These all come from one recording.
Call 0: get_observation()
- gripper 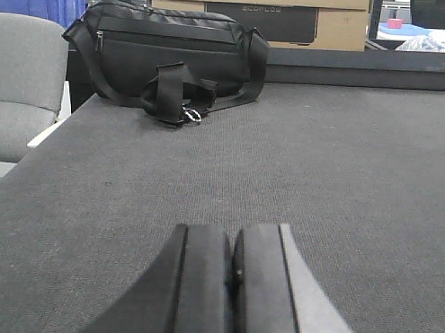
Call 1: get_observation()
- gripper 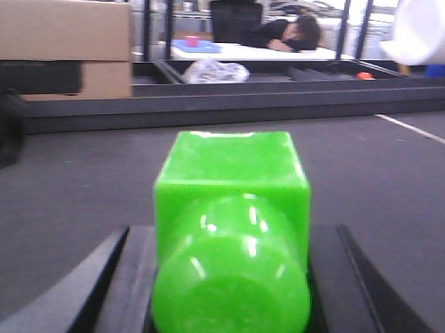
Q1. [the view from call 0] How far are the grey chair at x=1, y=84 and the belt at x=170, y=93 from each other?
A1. 738 millimetres

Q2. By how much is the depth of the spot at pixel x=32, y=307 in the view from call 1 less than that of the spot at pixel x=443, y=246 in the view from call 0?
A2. 325 millimetres

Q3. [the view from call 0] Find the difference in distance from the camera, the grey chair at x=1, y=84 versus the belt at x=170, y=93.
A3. 524 millimetres

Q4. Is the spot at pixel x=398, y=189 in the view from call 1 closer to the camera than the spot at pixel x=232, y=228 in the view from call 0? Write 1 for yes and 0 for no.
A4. 0

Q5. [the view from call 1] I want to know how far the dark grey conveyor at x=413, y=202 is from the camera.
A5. 803 millimetres

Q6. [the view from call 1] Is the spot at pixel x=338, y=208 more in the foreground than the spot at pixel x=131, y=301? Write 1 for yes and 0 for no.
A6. 0

